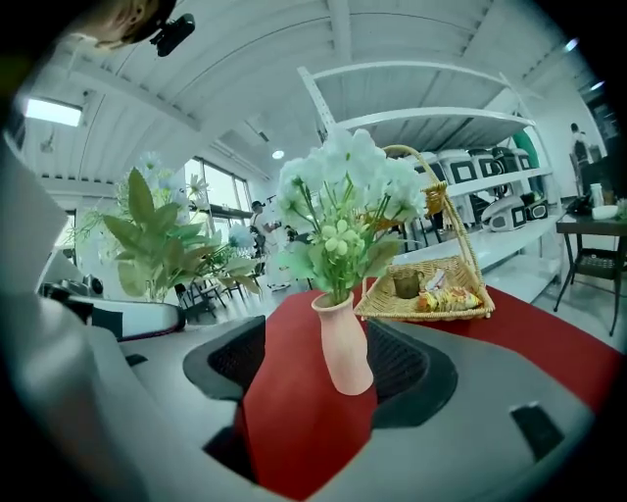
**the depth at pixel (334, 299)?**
14.9 centimetres

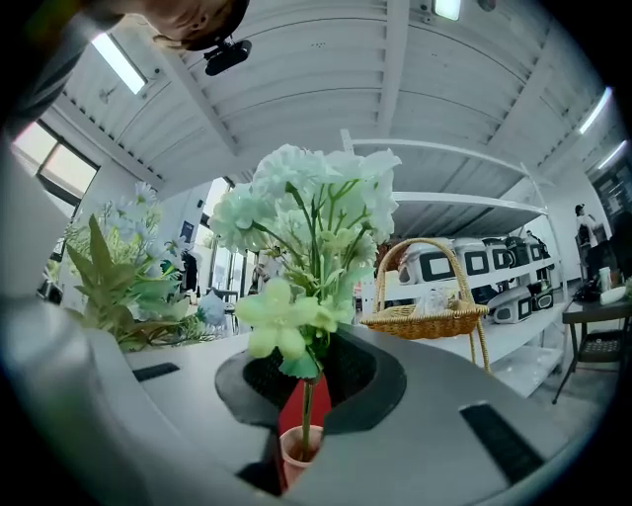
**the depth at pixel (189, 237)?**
269.6 centimetres

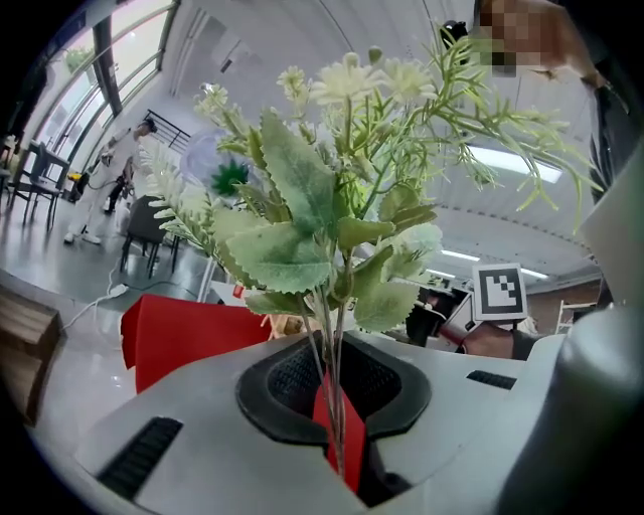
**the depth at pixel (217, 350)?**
28.1 centimetres

